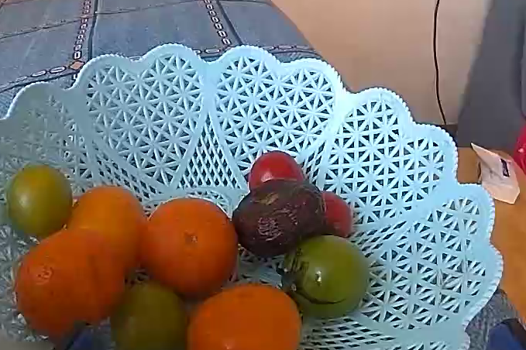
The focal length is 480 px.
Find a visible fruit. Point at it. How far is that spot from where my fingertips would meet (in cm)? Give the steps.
Where the fingertips would meet: pixel (295, 324), depth ≈ 12.9 cm
Visible fruit: pixel (242, 336), depth ≈ 14.5 cm
Ahead = object depth - fingertip depth = 14.5 - 12.9 = 1.6 cm
Right of the fingertips ≈ -1.7 cm
Down from the fingertips ≈ 0.9 cm
Distance = √(ahead² + right² + down²) = √(1.6² + (-1.7)² + 0.9²) = 2.5 cm
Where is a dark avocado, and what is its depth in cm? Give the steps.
Location: (277, 214)
Edge pixels: (238, 237), (320, 193)
Apparent size = √((320 - 238)² + (237 - 193)²) = 93 px
Real size ≈ 3.7 cm
Depth = focal length · real size / apparent size = 480 · 3.7 / 93 = 19.1 cm
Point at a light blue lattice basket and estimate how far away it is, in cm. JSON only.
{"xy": [165, 123], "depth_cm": 25.0}
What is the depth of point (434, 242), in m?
0.19
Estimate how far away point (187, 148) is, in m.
0.25
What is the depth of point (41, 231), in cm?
17.0
